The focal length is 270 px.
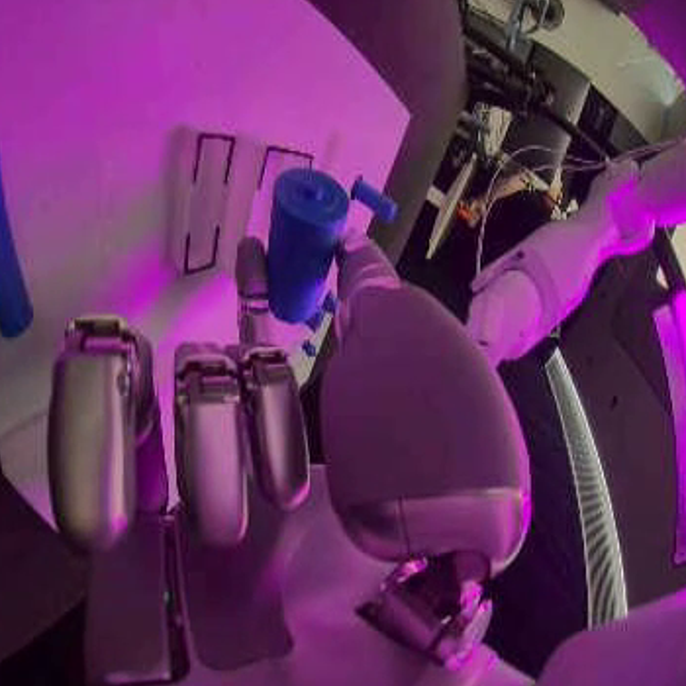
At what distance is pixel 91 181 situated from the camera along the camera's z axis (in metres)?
0.058

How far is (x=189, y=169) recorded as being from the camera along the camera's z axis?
0.089m

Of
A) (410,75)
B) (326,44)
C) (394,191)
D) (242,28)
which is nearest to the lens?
(242,28)

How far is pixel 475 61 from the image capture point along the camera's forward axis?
0.412 metres

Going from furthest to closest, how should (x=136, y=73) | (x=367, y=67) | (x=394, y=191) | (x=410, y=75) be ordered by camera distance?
(x=394, y=191)
(x=410, y=75)
(x=367, y=67)
(x=136, y=73)

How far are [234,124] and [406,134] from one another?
267mm

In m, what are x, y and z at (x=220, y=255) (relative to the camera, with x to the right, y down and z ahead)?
(-0.063, -0.036, 0.124)

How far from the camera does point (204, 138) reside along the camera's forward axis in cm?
8.4

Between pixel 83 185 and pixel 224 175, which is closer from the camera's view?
pixel 83 185

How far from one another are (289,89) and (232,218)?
66 mm

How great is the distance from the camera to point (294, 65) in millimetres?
106

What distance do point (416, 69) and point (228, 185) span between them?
25.5 centimetres

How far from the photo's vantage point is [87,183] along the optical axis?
0.057m

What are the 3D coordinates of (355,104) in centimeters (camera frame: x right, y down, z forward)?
(1.4, -14.5, 17.0)

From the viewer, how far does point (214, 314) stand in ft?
0.523

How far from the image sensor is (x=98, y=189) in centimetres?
6.2

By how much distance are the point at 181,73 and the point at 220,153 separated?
3.4 centimetres

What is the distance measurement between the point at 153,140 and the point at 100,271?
0.162 feet

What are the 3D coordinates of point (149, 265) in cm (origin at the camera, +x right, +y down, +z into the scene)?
(-9.0, -2.8, 9.9)

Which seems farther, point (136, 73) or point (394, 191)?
point (394, 191)

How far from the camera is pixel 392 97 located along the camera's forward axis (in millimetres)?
211

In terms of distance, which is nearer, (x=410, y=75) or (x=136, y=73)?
(x=136, y=73)

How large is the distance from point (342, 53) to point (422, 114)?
234 millimetres
